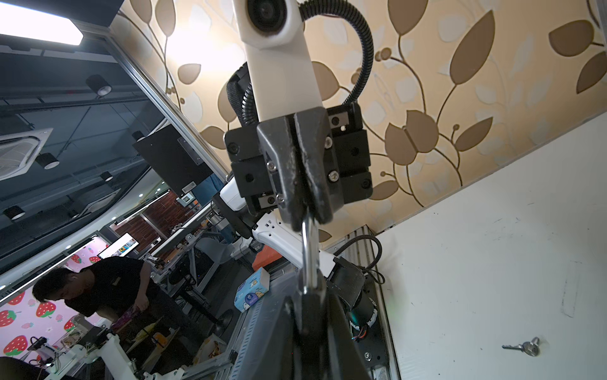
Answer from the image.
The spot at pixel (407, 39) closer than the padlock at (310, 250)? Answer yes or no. no
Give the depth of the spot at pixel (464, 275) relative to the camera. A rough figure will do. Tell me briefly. The distance from the camera to the spot at pixel (464, 275) is 43 cm.
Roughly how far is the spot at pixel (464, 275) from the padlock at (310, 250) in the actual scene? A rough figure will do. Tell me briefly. The estimated distance from the padlock at (310, 250) to the spot at pixel (464, 275) is 49 cm.
